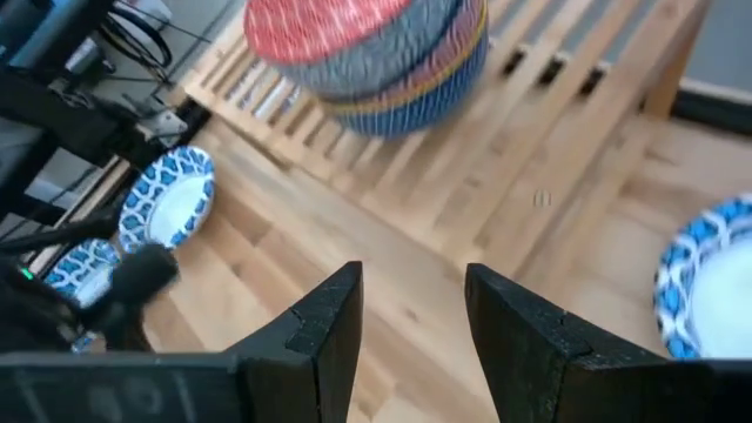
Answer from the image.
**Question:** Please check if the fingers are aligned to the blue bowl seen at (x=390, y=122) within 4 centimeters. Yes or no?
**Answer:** Yes

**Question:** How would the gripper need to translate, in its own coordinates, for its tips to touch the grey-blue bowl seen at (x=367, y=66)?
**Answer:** 1.7 centimeters left, 5.8 centimeters up and 10.1 centimeters forward to get there.

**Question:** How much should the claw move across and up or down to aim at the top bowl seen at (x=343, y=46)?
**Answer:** Needs 2.7 centimeters left and 6.6 centimeters up to point at the top bowl seen at (x=343, y=46).

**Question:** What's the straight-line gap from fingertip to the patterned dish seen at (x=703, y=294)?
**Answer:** Something like 30.4 centimeters.

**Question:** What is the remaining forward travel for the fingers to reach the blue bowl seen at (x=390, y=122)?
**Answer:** 13.6 centimeters or so.

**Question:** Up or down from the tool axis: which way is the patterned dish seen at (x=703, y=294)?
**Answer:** To aim directly at the patterned dish seen at (x=703, y=294), the end effector must shift, in its own frame, down.

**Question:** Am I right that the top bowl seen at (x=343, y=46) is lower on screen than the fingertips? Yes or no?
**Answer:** No.

